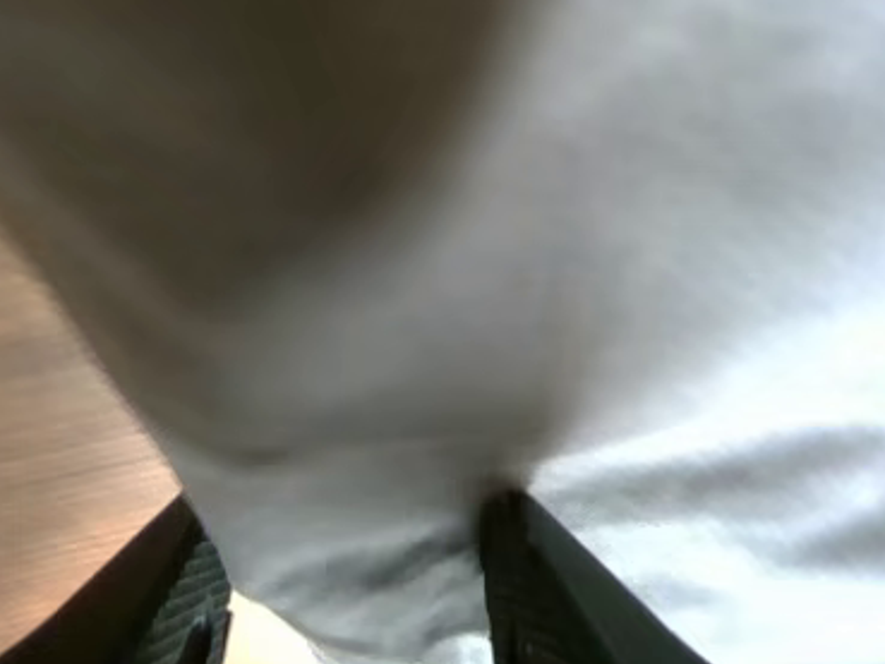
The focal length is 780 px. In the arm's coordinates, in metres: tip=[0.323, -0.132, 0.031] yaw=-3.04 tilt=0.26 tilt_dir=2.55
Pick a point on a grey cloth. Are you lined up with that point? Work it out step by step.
Grey cloth: pixel (543, 145)
Going straight down, the gripper lands at: (314, 318)
Offset right in the image ~ 0.036 m
Offset up in the image ~ 0.027 m
Image right, in the arm's axes = (cos(yaw), sin(yaw)) = (cos(-3.04), sin(-3.04)) = (-0.995, -0.101)
Image up, in the arm's axes = (-sin(yaw), cos(yaw)) = (0.101, -0.995)
Move = offset right * image right + offset up * image up = 0.036 * (-0.995, -0.101) + 0.027 * (0.101, -0.995) = (-0.033, -0.031) m
Goal = tip + move = (0.323, -0.132) + (-0.033, -0.031) = (0.290, -0.163) m
Length of the move = sqrt((-0.033)**2 + (-0.031)**2) = 0.045 m
Lined up (within 0.02 m)? 0.045 >= 0.02, so no
